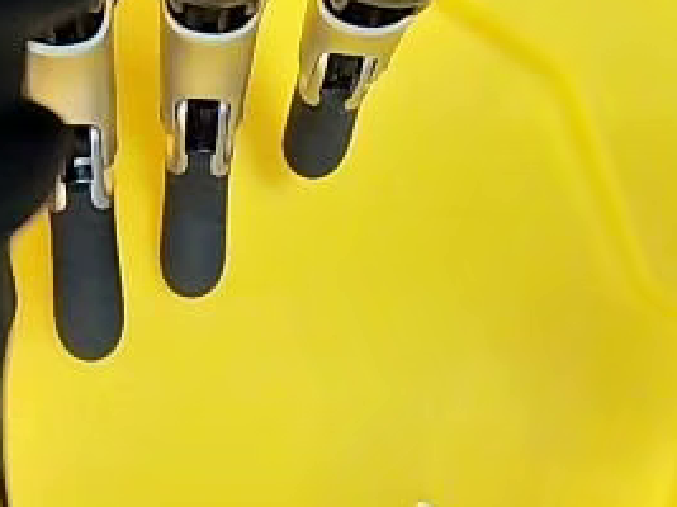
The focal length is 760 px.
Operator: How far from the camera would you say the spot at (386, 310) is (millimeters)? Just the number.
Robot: 205
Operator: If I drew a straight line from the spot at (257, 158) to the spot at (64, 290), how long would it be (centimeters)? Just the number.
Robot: 5.5
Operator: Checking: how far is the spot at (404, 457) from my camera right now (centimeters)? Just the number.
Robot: 21.3
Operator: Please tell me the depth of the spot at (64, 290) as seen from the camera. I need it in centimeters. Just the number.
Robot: 13.9
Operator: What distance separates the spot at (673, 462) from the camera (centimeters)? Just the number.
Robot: 28.5
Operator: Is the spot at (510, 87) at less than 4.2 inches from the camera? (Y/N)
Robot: N
